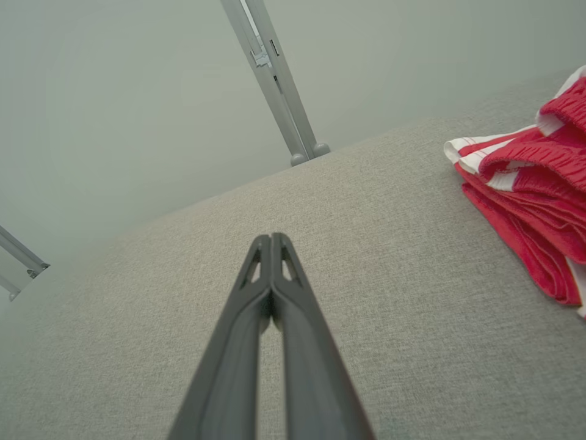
I need to know if the spot at column 129, row 390 is closer than 0.4m to the camera. Yes or no? Yes.
How far into the scene is the spot at column 0, row 176, counting from the camera, in m? Round it. Approximately 0.75m.
The spot at column 129, row 390 from the spot at column 0, row 176, distance, in m? Round it. Approximately 0.89m.
Who's farther from the camera here, the spot at column 448, row 280 or the spot at column 105, row 205? The spot at column 105, row 205.
Q: distance between the spot at column 448, row 280 and the spot at column 477, row 269, in m? Round it. Approximately 0.02m.
What's the range from the camera to the spot at column 44, row 134, in m? Round it. Approximately 0.69m.
At what distance from the camera does the spot at column 477, row 269 appear, in m? Round it. Approximately 0.21m.
